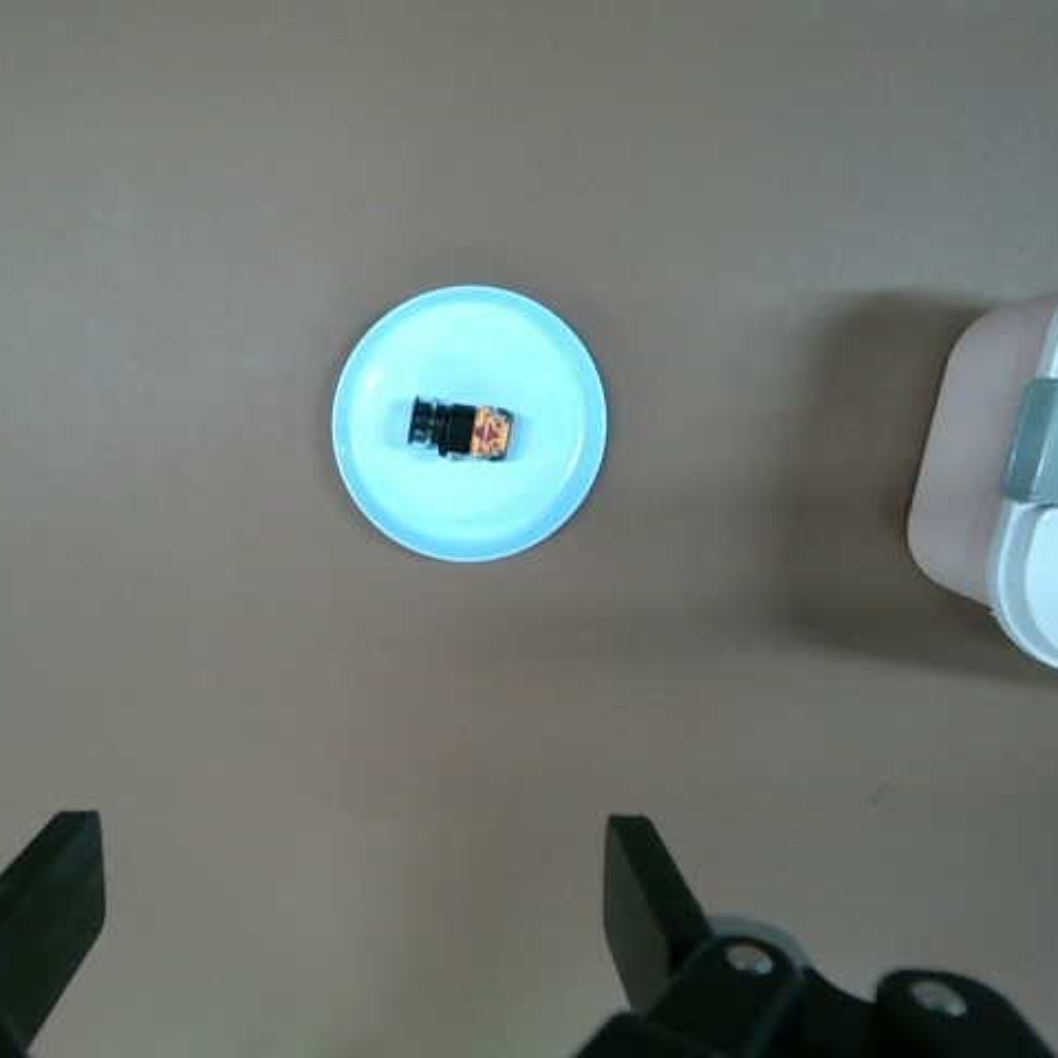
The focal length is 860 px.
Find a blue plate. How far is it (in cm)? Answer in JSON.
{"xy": [461, 342], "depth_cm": 58.5}
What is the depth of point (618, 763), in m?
0.634
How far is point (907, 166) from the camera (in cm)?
56.8
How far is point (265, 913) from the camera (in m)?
0.658
